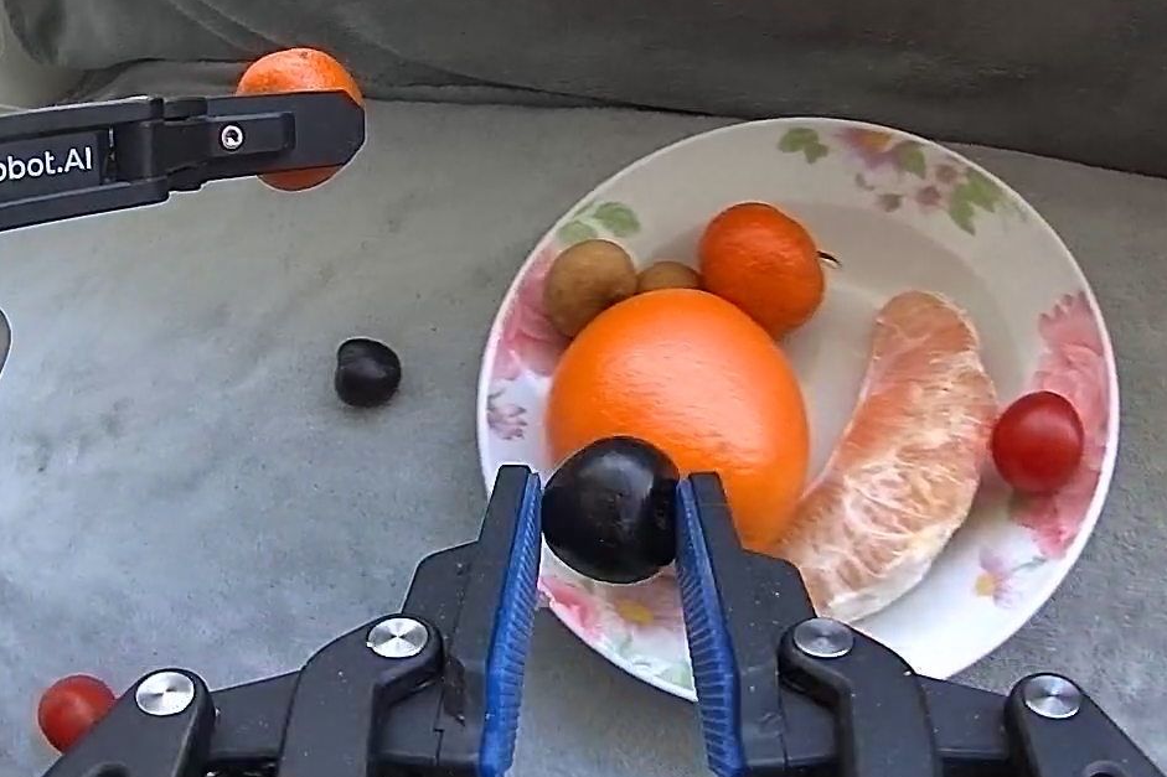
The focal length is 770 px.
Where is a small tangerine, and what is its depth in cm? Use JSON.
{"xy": [763, 264], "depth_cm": 20.8}
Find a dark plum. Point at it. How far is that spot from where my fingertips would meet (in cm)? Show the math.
Where the fingertips would meet: at (606, 509), depth: about 12.9 cm
Dark plum: at (610, 509), depth: about 11.8 cm
Ahead = object depth - fingertip depth = 11.8 - 12.9 = -1.1 cm
Right of the fingertips: about 0.1 cm
Down from the fingertips: about -0.3 cm
Distance = sqrt(ahead^2 + right^2 + down^2) = sqrt((-1.1)^2 + 0.1^2 + (-0.3)^2) = 1.1 cm
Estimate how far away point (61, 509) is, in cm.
26.5
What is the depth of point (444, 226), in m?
0.297
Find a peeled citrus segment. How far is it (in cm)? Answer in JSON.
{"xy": [905, 460], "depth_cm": 17.3}
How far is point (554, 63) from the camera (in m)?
0.299
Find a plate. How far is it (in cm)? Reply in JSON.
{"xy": [1067, 262], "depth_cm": 19.4}
